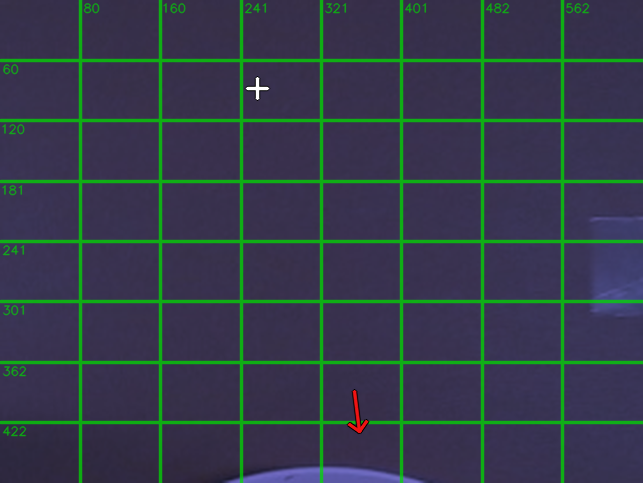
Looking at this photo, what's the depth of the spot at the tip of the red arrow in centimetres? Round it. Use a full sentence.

From where the picture was taken, the spot at the tip of the red arrow is about 27 centimeters away.

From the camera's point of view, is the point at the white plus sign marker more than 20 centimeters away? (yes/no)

yes

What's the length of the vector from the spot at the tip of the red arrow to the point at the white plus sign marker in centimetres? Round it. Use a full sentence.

The spot at the tip of the red arrow and the point at the white plus sign marker are 11 centimeters apart.

